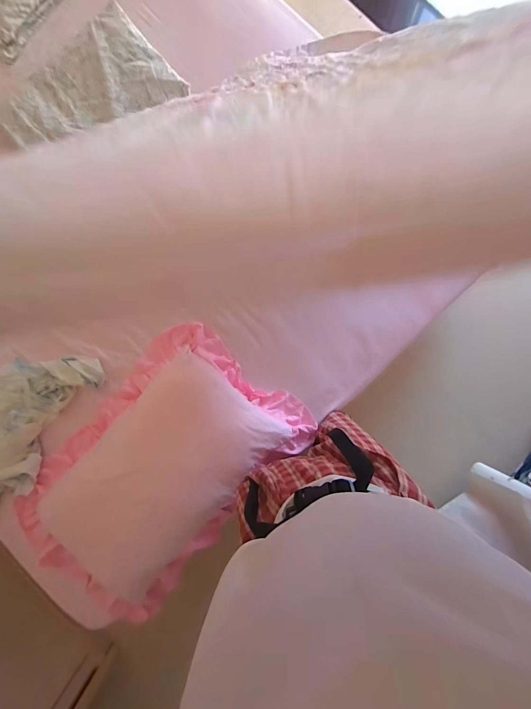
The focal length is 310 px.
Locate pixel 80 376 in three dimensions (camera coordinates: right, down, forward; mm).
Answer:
(-539, 64, 912)

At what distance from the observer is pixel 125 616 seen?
90.1 cm

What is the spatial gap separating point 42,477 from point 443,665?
3.483 ft

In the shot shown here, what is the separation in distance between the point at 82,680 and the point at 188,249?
1620 millimetres

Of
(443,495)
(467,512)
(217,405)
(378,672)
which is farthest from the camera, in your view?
(443,495)

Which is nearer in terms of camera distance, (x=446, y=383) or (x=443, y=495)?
(x=443, y=495)

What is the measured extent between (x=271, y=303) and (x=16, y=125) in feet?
2.97

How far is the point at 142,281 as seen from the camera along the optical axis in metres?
0.92

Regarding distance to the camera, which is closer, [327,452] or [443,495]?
[327,452]

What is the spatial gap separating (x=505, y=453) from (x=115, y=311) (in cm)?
160.4

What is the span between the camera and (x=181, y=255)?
2.885 feet

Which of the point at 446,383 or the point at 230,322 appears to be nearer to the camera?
the point at 230,322

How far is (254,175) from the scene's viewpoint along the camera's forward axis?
78.7cm

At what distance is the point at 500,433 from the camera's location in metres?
1.33

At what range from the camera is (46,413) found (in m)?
0.92

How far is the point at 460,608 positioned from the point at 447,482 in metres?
1.28

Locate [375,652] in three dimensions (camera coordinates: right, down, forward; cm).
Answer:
(7.4, 20.0, 21.1)

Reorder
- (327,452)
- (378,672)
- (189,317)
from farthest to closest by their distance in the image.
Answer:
(189,317)
(327,452)
(378,672)

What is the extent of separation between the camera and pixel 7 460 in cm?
87.3

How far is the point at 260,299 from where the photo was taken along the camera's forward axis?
0.91 meters

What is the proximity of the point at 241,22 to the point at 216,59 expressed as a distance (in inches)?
4.89

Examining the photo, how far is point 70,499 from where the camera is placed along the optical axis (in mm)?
892

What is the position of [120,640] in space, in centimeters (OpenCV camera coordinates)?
(-60.8, 120.0, 131.4)
